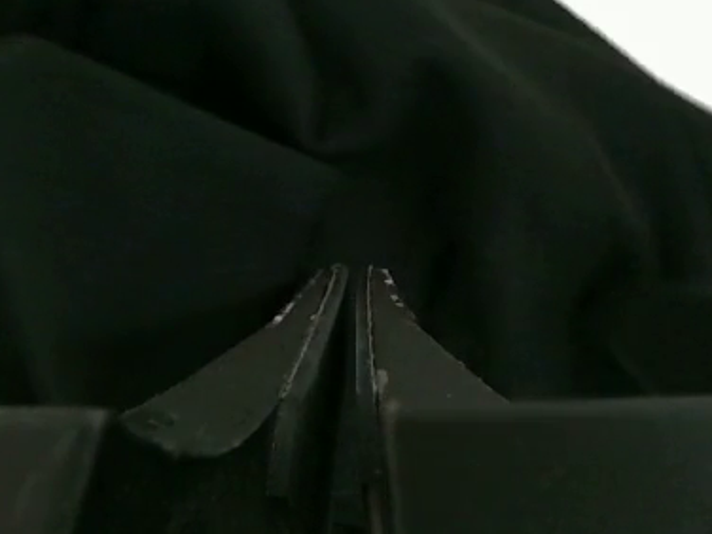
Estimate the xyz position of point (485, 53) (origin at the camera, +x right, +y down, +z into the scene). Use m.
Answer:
(0.033, -0.055, 0.186)

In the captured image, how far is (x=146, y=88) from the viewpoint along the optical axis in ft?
0.567

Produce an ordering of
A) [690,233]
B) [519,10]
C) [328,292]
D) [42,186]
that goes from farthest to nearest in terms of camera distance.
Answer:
1. [690,233]
2. [519,10]
3. [42,186]
4. [328,292]

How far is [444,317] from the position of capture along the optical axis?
203 millimetres

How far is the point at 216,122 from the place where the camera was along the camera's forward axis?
0.563 ft

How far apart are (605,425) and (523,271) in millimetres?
173

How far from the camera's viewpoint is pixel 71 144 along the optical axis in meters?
0.164

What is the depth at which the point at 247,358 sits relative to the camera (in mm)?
96

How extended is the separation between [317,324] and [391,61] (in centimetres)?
8.6

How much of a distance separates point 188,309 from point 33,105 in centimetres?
5.7

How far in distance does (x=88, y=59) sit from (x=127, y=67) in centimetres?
1.1

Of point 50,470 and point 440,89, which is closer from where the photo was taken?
point 50,470

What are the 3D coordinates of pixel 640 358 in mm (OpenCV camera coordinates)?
(68, 22, 176)

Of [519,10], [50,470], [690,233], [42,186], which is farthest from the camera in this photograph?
[690,233]

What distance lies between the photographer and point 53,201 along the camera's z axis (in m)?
0.164

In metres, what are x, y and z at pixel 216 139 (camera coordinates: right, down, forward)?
(-0.032, -0.030, 0.170)

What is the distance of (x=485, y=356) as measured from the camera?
0.197 metres

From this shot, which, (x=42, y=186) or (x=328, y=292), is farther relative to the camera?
(x=42, y=186)

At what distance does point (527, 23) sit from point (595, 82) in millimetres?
28

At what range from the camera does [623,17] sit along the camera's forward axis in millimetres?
211

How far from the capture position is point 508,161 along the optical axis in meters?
0.191

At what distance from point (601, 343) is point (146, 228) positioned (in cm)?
11.8

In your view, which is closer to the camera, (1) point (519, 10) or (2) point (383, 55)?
(2) point (383, 55)
